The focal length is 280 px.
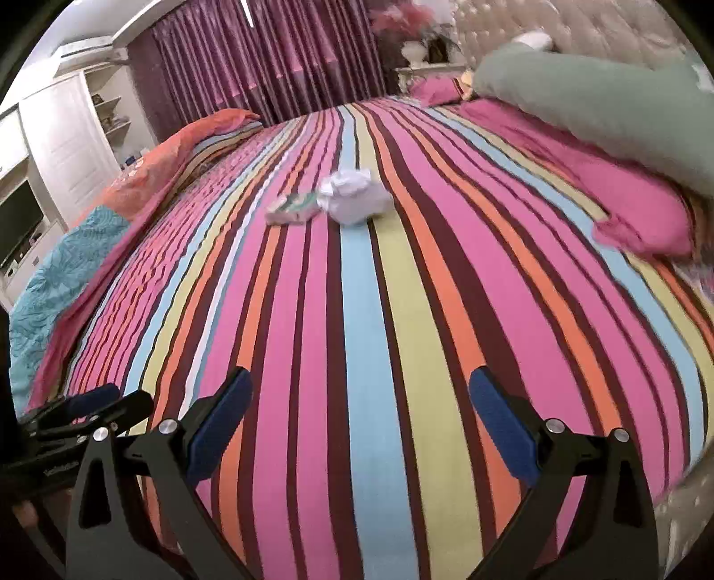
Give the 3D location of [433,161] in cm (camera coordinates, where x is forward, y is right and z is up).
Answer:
(40.1, 11.5, 21.4)

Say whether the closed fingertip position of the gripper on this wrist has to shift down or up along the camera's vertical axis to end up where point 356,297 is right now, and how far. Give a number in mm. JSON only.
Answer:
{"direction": "up", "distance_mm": 32}

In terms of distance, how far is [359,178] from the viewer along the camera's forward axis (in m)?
0.263

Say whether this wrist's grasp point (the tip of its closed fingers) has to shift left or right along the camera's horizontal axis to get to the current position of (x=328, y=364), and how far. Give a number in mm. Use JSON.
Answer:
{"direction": "left", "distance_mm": 26}

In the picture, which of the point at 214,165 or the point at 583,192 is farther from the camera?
the point at 214,165

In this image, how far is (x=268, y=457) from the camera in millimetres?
150

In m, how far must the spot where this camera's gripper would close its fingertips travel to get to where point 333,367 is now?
0.067

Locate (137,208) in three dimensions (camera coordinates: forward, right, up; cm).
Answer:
(53.8, -62.1, 23.3)

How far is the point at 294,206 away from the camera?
0.335 m

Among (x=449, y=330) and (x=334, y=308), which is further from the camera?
(x=334, y=308)

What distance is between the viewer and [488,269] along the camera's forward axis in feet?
0.717

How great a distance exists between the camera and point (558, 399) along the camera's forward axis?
0.131m

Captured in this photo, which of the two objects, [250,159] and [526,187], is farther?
[250,159]

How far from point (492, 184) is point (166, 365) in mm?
447

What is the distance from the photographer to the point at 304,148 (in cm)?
62.7

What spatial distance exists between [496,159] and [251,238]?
40.2 centimetres

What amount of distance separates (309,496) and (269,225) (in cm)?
33.4

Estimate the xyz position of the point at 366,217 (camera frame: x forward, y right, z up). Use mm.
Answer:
(293, 4, 83)

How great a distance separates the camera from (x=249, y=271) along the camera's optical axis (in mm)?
297

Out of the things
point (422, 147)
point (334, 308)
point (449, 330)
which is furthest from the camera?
point (422, 147)

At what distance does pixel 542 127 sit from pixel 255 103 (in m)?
2.756

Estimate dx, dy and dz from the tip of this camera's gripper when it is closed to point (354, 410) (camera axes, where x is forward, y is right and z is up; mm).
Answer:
(36, -6, -39)

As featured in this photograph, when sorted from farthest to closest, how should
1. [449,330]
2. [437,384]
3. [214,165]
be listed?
[214,165]
[449,330]
[437,384]

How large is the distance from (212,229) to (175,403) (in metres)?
0.322

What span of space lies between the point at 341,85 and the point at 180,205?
2269mm

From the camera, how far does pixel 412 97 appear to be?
0.956 metres

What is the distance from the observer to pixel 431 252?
0.249m
